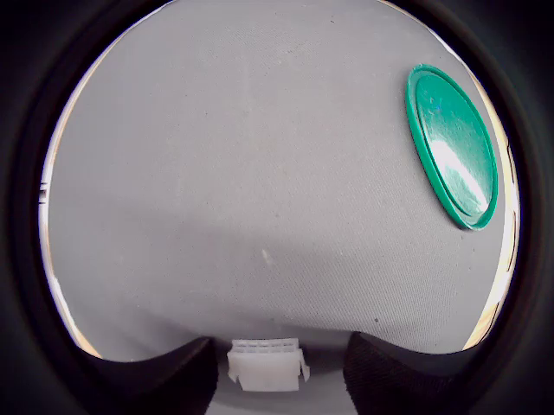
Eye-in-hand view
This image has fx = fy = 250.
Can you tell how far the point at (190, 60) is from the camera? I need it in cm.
8
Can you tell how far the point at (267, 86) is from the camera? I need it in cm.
8
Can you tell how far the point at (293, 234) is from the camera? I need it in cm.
8
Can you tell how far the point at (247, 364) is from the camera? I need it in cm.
7
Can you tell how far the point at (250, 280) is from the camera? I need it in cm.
8
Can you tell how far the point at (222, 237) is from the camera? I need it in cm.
8
